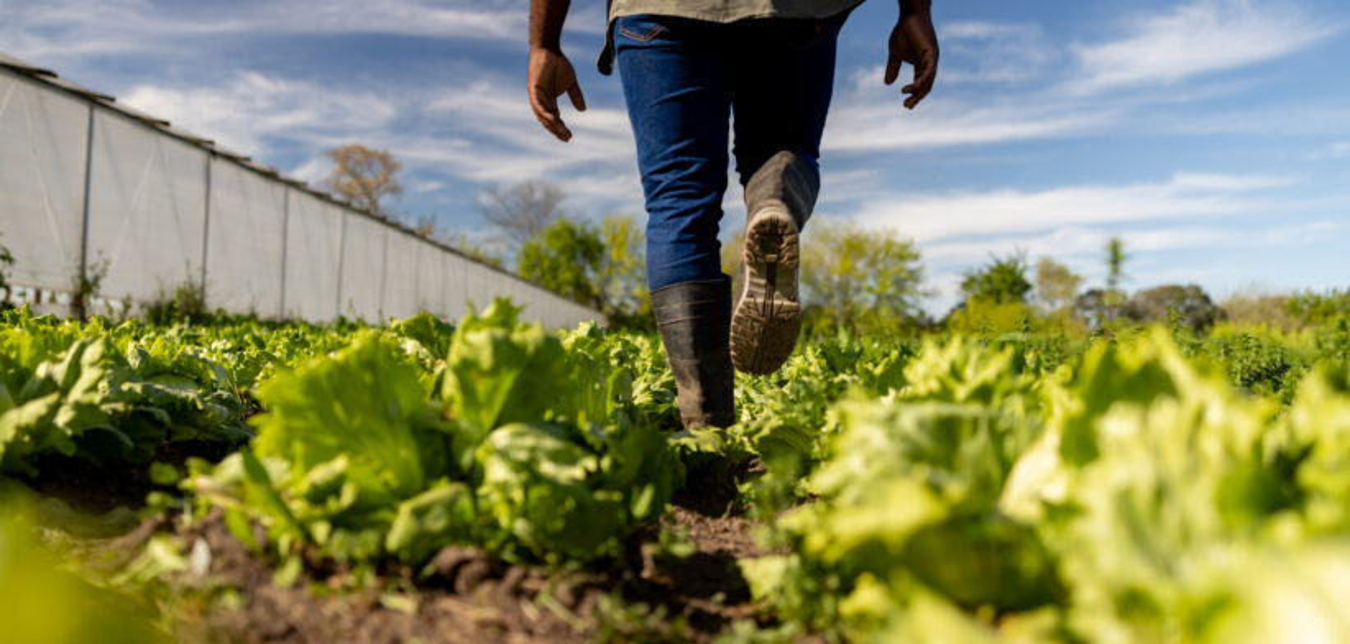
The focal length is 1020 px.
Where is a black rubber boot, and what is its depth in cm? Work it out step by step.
Pixel: (771, 263)
Edges: (757, 373), (787, 151)
Apparent span = sqrt((787 - 757)^2 + (373 - 151)^2) = 224 px
Physical span ≈ 37.5 cm
Distance = focal length * physical span / apparent span = 1020 * 37.5 / 224 = 170.8 cm
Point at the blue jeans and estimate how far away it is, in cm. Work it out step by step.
Pixel: (700, 114)
Edges: (647, 285), (766, 18)
Apparent span = sqrt((766 - 647)^2 + (285 - 18)^2) = 292 px
Physical span ≈ 50.7 cm
Distance = focal length * physical span / apparent span = 1020 * 50.7 / 292 = 177.1 cm
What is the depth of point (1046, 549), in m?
0.872
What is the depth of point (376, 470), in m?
1.104
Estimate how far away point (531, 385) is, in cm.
113.8
